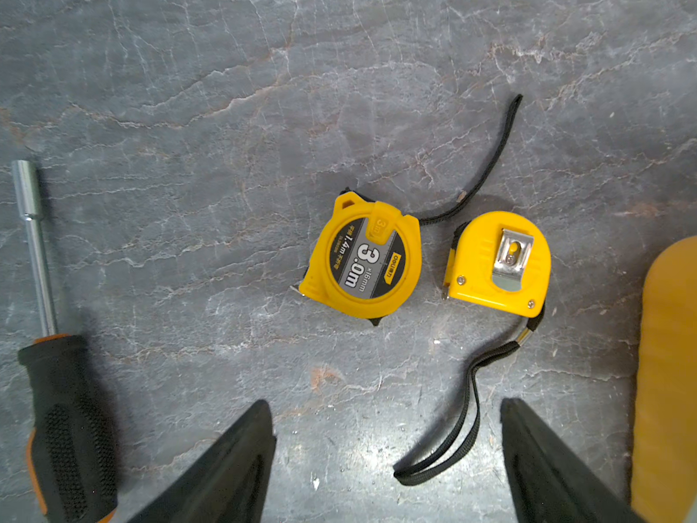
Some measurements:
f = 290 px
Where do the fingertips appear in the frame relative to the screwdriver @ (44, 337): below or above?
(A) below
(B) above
A
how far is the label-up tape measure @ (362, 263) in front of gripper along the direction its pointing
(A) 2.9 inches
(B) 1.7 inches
A
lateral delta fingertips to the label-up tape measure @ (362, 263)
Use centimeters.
left 1.1 centimeters
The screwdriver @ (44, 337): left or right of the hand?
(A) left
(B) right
A
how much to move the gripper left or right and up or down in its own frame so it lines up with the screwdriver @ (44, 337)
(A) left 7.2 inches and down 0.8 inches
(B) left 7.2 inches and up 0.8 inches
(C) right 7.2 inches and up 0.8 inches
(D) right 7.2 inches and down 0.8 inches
A
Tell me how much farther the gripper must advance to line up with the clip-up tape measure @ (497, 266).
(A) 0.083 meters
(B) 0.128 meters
A
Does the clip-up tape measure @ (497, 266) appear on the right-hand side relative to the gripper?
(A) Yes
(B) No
A
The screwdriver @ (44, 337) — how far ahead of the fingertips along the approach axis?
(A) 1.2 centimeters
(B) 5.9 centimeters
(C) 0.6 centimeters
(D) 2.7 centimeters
B
